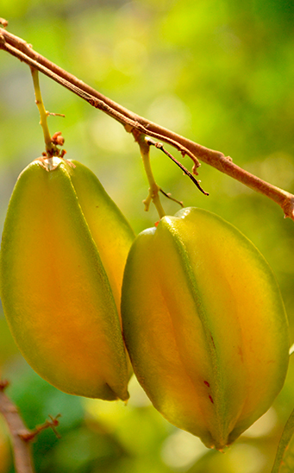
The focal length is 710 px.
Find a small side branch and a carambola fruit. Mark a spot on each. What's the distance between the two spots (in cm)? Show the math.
Small side branch: pixel (177, 163), depth ≈ 25.1 cm
Carambola fruit: pixel (204, 325), depth ≈ 26.0 cm
Offset in the image plane ≈ 6.0 cm
Depth offset = 26.0 - 25.1 = 0.9 cm
Distance = sqrt(offset in the image plane^2 + depth offset^2) = sqrt(6.0^2 + 0.9^2) = 6.1 cm
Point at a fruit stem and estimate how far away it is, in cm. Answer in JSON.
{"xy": [42, 114], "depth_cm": 28.9}
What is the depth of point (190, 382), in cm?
27.3
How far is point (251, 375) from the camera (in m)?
0.275
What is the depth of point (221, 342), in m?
0.264
